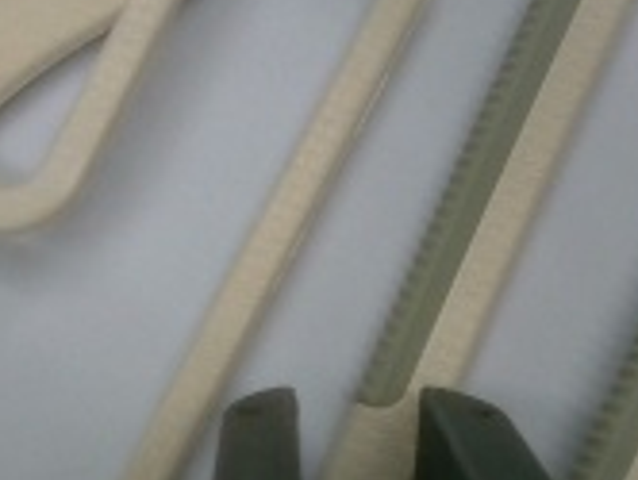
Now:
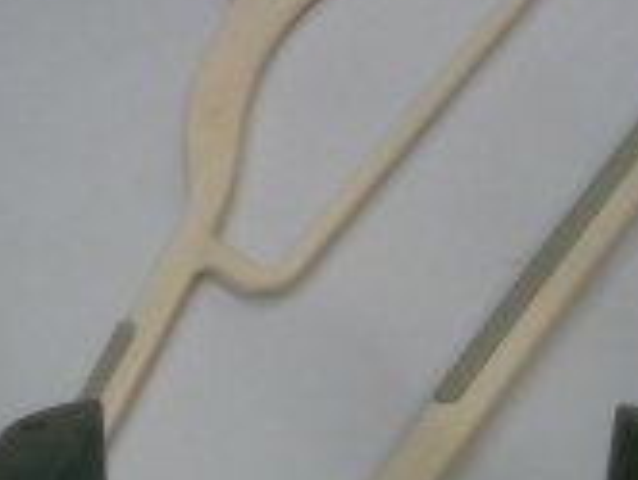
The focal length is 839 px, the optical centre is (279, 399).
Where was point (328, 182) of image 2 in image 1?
out of view
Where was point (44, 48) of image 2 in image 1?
out of view
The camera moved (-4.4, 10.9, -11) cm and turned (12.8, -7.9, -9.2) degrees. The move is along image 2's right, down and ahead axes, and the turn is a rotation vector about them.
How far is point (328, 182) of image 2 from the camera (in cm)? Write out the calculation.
Match in image 1: out of view, so can't triangulate
Depth by eye ≈ 21.6 cm
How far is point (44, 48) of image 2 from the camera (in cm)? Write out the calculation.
Match in image 1: out of view, so can't triangulate
Depth by eye ≈ 24.8 cm
